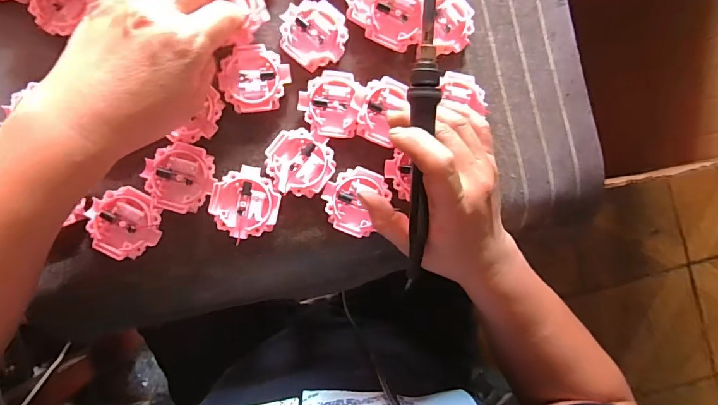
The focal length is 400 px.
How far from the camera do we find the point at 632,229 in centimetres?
104.9

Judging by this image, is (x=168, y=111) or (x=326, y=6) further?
(x=326, y=6)

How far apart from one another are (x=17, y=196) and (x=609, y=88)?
3.147 feet

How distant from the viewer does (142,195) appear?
308 mm

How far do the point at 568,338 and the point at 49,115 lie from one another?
1.361 ft

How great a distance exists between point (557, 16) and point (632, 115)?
0.558 metres

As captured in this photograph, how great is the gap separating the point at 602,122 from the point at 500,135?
650 millimetres

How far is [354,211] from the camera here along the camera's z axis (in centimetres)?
32.4

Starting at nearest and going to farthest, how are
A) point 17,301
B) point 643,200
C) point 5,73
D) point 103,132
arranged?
point 103,132, point 17,301, point 5,73, point 643,200

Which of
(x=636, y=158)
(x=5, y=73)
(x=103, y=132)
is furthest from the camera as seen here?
(x=636, y=158)

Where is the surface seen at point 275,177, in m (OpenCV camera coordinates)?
(-0.066, -0.019, 0.316)

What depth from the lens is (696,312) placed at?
106.5 cm

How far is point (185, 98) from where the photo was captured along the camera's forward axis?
259 millimetres

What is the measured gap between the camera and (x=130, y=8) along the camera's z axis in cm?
23.9

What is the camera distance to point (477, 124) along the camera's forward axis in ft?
0.979

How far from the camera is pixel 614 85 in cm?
81.5

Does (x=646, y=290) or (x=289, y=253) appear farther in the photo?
(x=646, y=290)

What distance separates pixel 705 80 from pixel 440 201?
2.163ft

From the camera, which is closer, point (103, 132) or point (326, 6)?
point (103, 132)

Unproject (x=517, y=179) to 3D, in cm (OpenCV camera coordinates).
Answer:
(13.7, -2.0, 34.7)

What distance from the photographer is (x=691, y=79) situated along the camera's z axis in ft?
2.175

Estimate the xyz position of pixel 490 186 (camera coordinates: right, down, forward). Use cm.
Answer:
(9.1, -1.1, 27.6)

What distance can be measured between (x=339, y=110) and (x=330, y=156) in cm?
3.8
